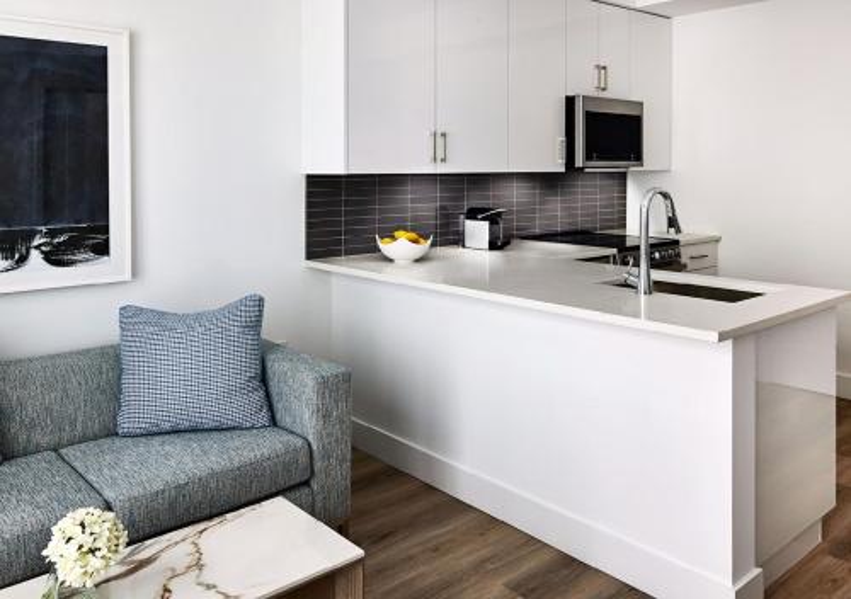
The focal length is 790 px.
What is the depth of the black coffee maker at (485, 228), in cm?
397.1
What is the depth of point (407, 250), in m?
3.527
